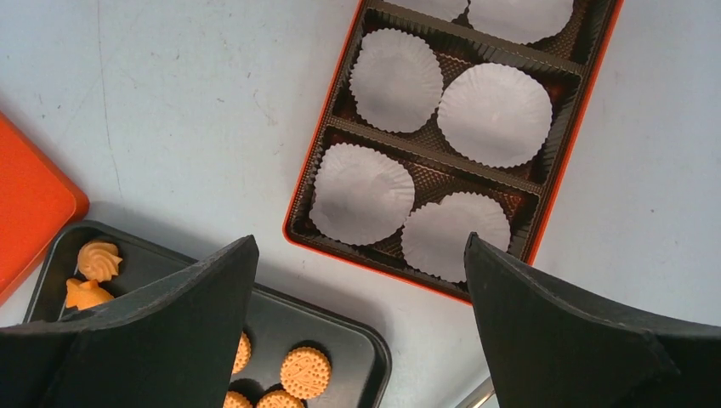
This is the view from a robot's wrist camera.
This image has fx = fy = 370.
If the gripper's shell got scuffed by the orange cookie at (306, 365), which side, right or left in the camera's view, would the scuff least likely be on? Right
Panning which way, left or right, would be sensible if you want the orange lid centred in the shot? Left
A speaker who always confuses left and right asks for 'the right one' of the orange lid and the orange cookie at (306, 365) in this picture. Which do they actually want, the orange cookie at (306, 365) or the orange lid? The orange lid
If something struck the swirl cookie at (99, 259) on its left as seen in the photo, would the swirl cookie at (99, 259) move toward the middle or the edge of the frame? The middle
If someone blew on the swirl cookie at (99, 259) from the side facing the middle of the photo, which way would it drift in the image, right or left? Left
